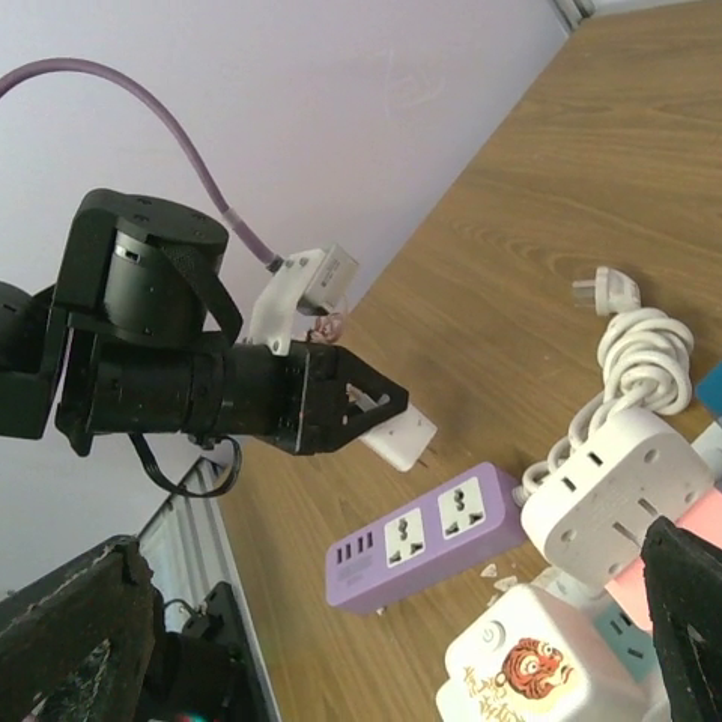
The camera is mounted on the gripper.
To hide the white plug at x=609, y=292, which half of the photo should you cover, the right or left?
Right
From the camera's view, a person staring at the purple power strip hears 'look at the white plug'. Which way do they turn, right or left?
Right
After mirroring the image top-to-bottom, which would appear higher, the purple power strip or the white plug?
The purple power strip
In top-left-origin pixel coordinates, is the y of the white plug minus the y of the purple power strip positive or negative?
Negative
